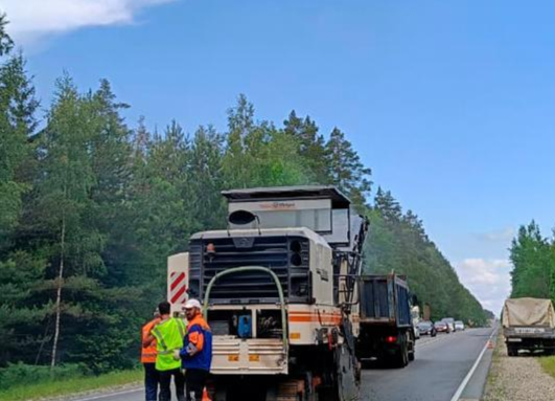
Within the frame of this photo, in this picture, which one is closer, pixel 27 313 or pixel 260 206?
pixel 260 206

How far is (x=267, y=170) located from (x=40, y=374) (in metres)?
23.9

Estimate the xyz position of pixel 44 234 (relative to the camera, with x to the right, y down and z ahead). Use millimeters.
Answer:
(-9616, 1381, 31153)

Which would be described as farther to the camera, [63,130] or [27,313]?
[63,130]

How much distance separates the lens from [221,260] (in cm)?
1243

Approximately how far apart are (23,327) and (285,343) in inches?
930

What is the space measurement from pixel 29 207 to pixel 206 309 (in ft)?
66.3

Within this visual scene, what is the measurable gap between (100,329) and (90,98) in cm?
1069

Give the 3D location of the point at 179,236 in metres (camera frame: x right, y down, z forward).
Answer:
(-5.10, 1.84, 39.51)

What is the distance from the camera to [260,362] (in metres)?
11.5

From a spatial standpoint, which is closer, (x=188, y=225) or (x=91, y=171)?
(x=91, y=171)

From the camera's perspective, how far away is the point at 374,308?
24.1 metres

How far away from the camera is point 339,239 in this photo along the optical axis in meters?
15.8

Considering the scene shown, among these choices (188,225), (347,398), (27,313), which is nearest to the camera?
(347,398)

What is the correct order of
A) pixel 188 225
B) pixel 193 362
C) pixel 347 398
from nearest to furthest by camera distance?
pixel 193 362
pixel 347 398
pixel 188 225

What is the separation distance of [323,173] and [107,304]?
40.5 meters

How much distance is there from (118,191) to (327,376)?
23.5 metres

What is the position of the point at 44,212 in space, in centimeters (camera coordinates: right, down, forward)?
(-925, 46, 2998)

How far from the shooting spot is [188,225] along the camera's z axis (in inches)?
1563

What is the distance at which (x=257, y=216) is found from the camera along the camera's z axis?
1518 centimetres

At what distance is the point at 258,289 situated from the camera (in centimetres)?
1214

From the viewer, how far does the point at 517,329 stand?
108 feet

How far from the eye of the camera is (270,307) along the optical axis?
11879mm
